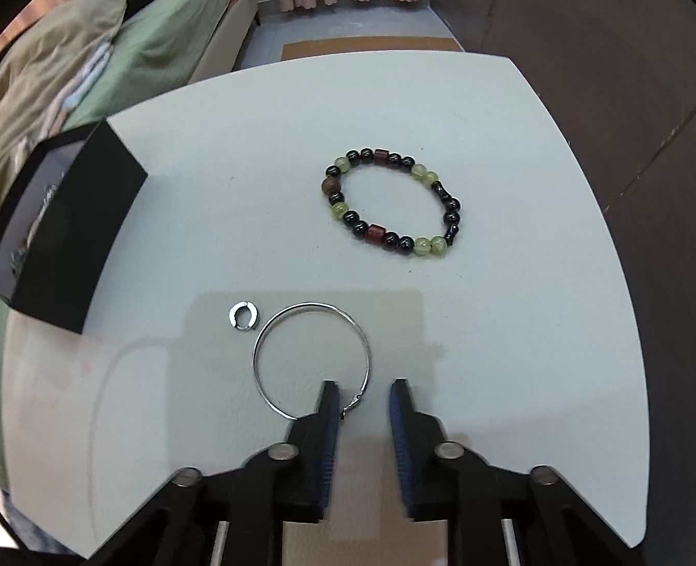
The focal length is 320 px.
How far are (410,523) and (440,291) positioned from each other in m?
0.102

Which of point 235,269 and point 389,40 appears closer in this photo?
point 235,269

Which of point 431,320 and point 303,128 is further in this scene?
point 303,128

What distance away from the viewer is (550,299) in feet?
0.421

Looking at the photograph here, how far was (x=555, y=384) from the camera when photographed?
0.373 feet

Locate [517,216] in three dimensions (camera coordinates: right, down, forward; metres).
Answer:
(0.087, -0.036, 0.145)

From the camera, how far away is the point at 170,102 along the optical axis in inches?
8.39

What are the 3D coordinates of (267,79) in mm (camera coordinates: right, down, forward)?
(-64, -160, 207)

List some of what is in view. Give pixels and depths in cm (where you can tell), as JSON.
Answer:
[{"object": "table", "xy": [512, 317], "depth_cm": 12.8}, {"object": "hoop", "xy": [313, 307]}, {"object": "beaded bracelet", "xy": [390, 239]}, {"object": "small ring", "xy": [252, 317]}]

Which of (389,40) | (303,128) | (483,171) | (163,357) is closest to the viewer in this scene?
(163,357)

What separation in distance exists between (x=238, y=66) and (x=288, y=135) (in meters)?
1.109

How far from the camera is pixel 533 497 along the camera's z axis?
0.175 ft

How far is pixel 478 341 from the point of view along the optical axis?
12.6cm

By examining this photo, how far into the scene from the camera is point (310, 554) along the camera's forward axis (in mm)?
98

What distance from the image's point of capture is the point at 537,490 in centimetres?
5.5

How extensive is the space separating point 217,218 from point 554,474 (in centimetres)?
18.2

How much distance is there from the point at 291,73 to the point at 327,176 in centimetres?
12.3

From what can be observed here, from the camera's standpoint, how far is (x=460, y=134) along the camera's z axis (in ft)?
0.553
